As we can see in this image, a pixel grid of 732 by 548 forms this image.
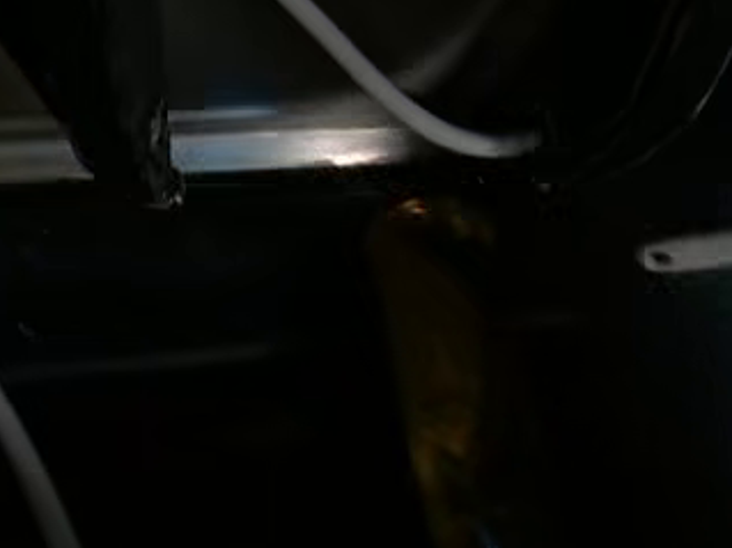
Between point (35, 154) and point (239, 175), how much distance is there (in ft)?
0.331

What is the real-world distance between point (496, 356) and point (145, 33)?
1.453ft

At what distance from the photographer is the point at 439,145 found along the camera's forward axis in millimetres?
440

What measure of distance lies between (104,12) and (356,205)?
423 millimetres

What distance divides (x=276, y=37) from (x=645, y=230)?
0.648 ft

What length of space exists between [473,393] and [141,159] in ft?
1.393

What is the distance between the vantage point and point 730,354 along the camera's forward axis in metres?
0.384

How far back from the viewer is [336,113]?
0.451 metres

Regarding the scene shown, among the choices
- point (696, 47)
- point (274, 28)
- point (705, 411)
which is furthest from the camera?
point (274, 28)

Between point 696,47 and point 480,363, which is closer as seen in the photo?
point 696,47

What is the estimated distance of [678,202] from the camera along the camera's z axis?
1.330 ft

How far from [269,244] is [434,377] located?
0.118m

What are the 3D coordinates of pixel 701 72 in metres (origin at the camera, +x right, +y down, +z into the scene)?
(0.028, -0.017, 0.081)

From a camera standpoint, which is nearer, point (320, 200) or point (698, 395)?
point (698, 395)

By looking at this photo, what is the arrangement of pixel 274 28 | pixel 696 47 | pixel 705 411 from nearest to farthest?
pixel 696 47, pixel 705 411, pixel 274 28

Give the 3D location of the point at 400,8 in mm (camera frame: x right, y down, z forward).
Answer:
(15, -125, 436)

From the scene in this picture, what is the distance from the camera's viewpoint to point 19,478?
350mm

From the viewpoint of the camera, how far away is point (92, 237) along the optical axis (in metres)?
0.464

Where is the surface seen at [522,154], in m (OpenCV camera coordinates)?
(0.076, -0.059, 0.462)

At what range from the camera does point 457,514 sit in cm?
47.0

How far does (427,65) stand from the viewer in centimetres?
44.2

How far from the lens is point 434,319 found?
502 millimetres

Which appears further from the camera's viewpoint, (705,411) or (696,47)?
(705,411)
